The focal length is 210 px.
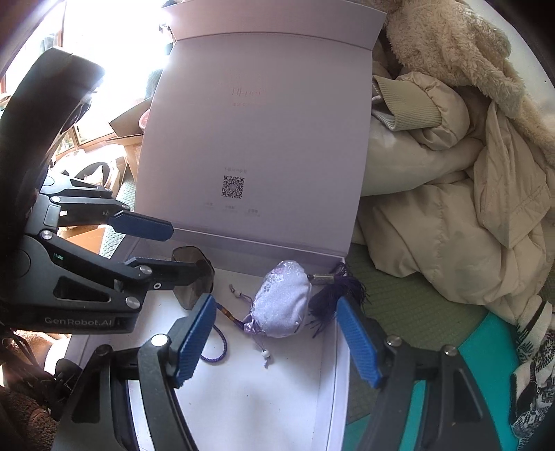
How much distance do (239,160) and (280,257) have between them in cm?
9.6

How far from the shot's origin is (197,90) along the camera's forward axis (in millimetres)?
163

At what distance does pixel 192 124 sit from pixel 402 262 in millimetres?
282

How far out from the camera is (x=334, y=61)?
0.486 feet

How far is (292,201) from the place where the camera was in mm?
181

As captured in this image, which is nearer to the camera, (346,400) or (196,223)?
(346,400)

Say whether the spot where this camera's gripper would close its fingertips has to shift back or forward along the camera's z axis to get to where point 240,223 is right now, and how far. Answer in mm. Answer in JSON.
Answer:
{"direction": "forward", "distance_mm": 60}

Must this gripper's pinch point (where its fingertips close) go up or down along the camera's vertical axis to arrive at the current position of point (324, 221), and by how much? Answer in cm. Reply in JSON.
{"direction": "up", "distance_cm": 5.2}

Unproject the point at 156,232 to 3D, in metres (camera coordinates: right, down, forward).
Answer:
(-0.099, -0.006, 0.156)

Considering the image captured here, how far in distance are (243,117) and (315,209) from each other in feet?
0.345

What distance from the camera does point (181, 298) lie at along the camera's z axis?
0.585 ft

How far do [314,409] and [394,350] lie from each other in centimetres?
13.1

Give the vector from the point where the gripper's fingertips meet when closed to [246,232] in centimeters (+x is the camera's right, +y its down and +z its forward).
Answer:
(-2.7, -4.3, 6.2)

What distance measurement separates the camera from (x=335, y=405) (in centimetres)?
11.5

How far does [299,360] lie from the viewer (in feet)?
0.568

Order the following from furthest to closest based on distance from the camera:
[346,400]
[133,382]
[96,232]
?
[96,232] → [133,382] → [346,400]

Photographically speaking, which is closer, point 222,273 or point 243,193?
point 243,193

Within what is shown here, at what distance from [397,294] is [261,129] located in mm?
243

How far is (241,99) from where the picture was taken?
0.535ft

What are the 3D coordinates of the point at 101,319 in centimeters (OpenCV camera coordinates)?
(-7.4, 3.4, 6.3)

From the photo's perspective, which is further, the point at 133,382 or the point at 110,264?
the point at 133,382

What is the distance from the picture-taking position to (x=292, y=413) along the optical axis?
0.139m

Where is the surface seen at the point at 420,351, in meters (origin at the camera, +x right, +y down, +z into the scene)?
(0.062, 0.048, 0.066)

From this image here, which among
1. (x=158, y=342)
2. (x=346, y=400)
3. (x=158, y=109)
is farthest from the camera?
(x=158, y=109)

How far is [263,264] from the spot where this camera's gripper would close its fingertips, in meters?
0.085

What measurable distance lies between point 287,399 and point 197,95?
29.5cm

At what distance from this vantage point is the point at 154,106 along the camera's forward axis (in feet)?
0.551
